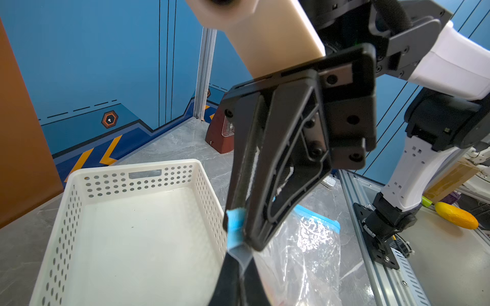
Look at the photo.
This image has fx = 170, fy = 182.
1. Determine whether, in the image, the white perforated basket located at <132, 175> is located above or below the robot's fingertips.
above
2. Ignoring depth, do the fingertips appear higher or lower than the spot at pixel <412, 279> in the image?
higher
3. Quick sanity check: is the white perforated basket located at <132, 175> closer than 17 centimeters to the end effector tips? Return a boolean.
false
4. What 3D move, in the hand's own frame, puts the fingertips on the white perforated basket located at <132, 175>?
left by 25.4 centimeters, down by 14.5 centimeters, forward by 27.6 centimeters
